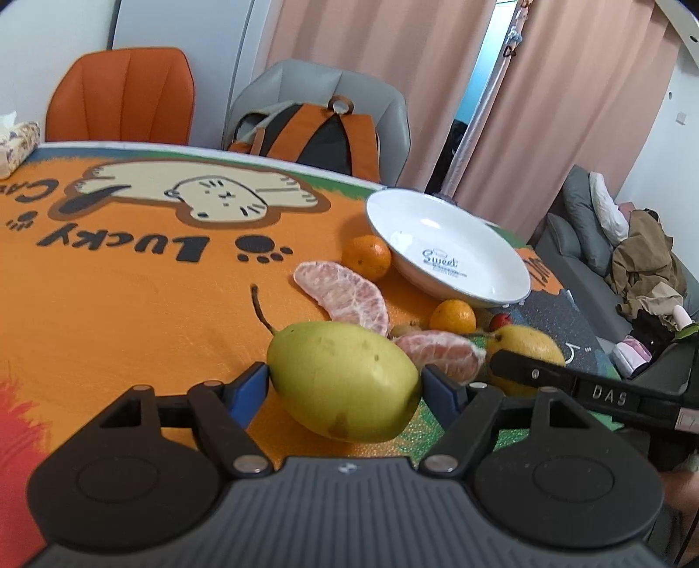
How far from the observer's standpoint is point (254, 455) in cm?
6.2

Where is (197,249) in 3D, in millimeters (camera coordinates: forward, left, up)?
(265, 131, 37)

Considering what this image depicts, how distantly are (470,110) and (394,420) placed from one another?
1.78 metres

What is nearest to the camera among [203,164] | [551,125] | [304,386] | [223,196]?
[304,386]

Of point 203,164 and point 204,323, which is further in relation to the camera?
point 203,164

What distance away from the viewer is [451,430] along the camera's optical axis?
2.87 inches

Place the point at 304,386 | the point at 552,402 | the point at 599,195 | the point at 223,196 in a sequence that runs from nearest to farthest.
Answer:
1. the point at 552,402
2. the point at 304,386
3. the point at 223,196
4. the point at 599,195

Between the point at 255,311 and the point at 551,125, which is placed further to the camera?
the point at 551,125

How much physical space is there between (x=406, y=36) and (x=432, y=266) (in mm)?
1358

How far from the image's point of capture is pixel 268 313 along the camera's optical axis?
235 mm

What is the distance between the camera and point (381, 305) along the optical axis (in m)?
0.24

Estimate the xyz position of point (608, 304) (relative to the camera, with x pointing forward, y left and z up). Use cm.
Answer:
(133.9, -142.3, -6.9)

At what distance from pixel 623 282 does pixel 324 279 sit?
2069mm

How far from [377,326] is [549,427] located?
17.1 centimetres

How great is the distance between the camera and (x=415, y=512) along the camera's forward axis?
4.6cm

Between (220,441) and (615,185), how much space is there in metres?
2.75

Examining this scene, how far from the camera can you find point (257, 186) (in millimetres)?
387

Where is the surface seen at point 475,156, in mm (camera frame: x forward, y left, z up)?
(1493, -672, 705)

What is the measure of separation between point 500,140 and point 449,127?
294mm

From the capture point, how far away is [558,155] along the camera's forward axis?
4.966 ft

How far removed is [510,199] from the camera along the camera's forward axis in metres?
1.69

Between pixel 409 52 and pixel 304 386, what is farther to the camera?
pixel 409 52

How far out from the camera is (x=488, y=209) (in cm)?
172.2
